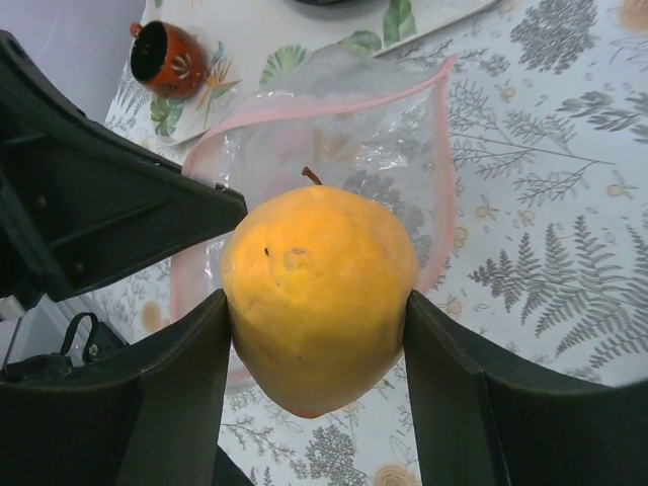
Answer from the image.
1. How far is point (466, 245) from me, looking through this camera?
32 cm
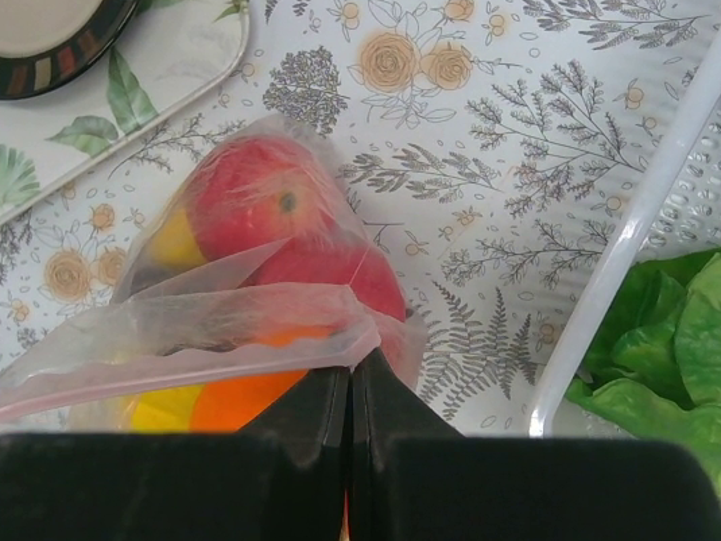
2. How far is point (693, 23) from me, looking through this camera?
33 cm
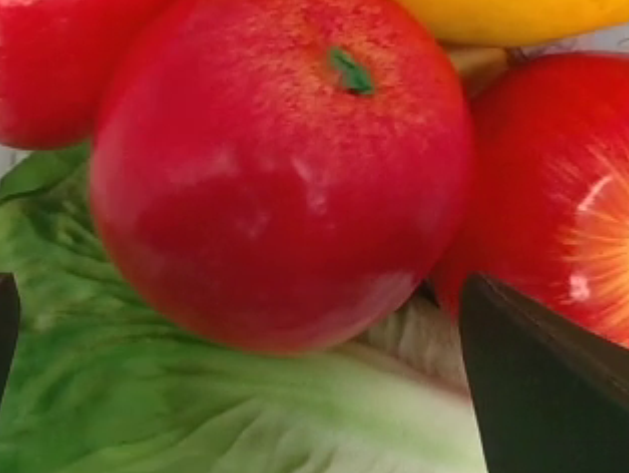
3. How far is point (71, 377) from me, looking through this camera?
17 cm
